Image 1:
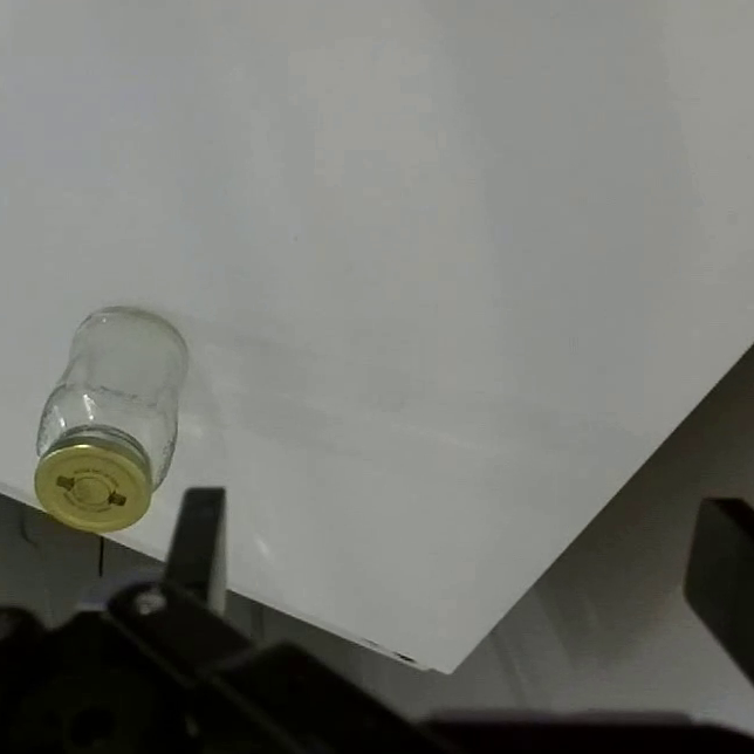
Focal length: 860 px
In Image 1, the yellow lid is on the left.
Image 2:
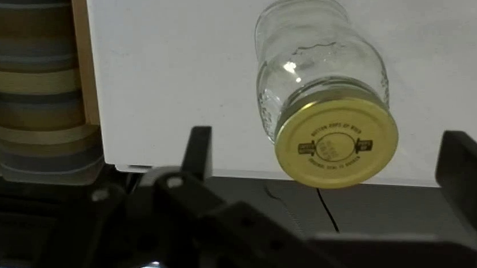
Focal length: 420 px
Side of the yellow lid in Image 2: right.
